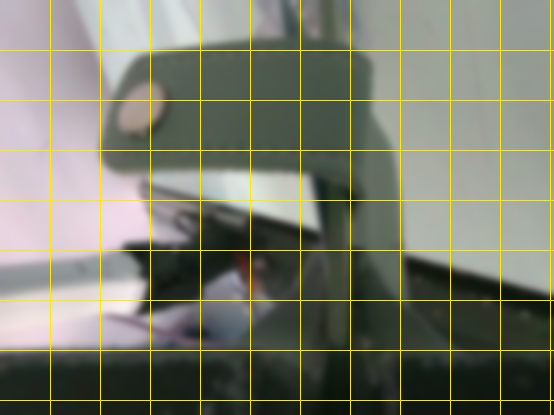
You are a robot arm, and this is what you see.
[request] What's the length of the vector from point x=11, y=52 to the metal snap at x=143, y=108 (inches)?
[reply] ~33.0 inches
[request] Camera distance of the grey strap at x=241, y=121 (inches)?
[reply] ~3.5 inches
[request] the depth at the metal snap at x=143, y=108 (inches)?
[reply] ~3.7 inches
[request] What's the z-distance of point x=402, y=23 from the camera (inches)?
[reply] ~12.8 inches
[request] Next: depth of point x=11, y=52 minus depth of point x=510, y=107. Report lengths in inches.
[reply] ~20.7 inches
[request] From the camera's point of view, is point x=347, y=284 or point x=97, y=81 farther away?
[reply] point x=97, y=81
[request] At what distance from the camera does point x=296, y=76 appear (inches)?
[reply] ~3.5 inches
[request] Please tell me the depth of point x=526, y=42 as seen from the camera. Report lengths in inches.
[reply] ~10.3 inches
